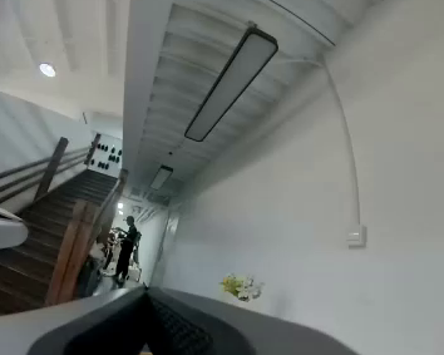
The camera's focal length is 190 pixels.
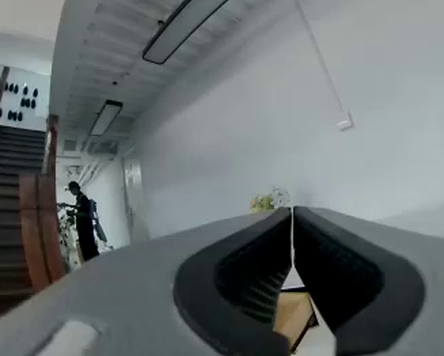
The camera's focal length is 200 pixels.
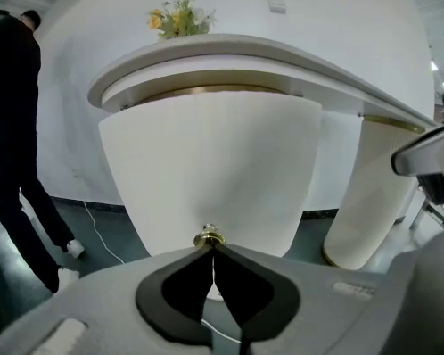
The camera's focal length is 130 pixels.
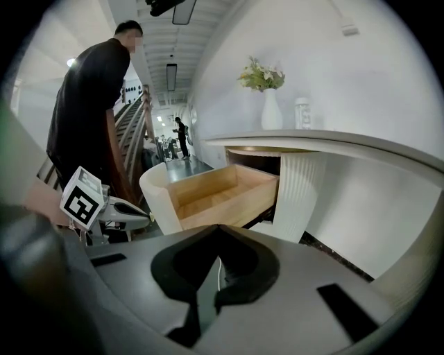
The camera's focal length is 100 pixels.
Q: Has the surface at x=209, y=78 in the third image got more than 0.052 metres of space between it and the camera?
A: Yep
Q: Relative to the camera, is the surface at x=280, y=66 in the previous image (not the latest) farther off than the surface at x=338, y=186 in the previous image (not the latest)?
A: Nope
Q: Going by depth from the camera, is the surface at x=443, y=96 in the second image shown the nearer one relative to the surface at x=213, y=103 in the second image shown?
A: Yep
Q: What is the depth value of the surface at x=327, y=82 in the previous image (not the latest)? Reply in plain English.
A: Roughly 0.14 metres.
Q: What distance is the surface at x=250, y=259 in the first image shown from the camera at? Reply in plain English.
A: It's 1.47 metres away.
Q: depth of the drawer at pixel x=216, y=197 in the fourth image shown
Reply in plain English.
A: 0.40 metres.
